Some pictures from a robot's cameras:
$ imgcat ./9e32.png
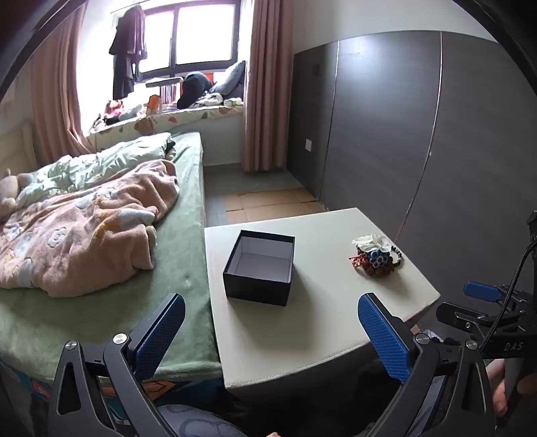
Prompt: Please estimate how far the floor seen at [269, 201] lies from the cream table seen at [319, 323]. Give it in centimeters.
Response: 125.0

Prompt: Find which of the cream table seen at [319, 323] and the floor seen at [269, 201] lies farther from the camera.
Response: floor

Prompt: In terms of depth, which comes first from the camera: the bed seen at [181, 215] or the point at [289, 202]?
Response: bed seen at [181, 215]

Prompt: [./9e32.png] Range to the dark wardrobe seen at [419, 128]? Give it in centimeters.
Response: 57.1

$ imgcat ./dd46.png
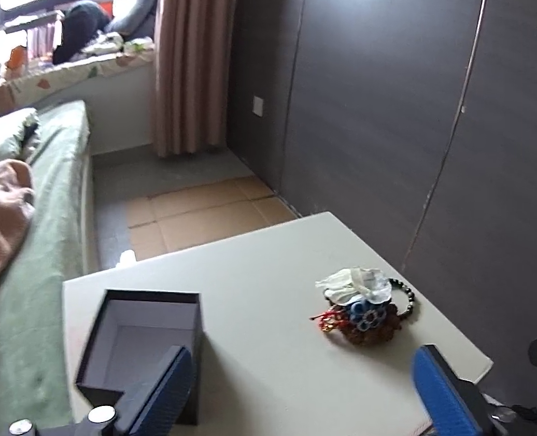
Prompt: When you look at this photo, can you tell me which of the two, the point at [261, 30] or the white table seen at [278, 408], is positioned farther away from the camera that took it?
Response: point at [261, 30]

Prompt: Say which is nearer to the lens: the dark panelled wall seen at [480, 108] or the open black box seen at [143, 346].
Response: open black box

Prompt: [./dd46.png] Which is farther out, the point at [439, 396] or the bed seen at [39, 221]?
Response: bed seen at [39, 221]

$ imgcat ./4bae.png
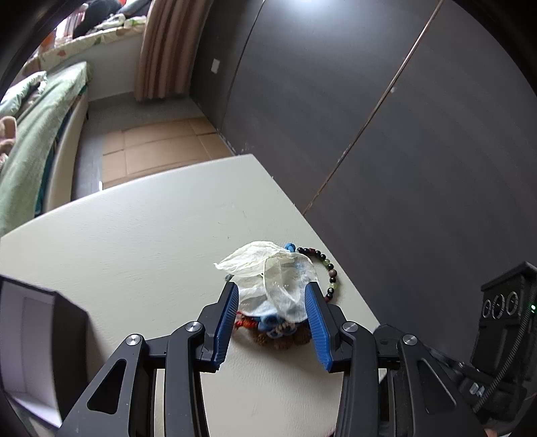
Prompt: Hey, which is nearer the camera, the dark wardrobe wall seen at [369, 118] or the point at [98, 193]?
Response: point at [98, 193]

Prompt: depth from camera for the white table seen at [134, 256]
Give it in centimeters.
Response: 17.3

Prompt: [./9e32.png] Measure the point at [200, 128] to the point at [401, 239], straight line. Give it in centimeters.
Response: 170.7

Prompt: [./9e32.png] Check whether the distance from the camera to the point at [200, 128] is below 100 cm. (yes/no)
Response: no

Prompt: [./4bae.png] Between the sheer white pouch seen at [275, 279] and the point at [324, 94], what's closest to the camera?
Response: sheer white pouch seen at [275, 279]

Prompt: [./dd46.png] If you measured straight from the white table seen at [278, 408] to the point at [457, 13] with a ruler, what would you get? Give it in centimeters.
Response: 82.7

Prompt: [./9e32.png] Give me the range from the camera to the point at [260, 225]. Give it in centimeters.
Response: 50.3

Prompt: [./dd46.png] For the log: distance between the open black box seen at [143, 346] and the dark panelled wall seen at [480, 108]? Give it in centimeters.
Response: 74.4

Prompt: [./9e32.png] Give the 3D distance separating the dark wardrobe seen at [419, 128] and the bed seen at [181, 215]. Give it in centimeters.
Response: 90.7

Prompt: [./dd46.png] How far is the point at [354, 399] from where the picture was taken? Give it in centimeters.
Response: 26.3

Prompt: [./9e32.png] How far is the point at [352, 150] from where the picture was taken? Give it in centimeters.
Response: 102.8

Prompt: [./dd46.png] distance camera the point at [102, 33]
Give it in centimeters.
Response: 162.1

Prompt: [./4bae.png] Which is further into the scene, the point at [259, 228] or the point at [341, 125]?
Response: point at [341, 125]

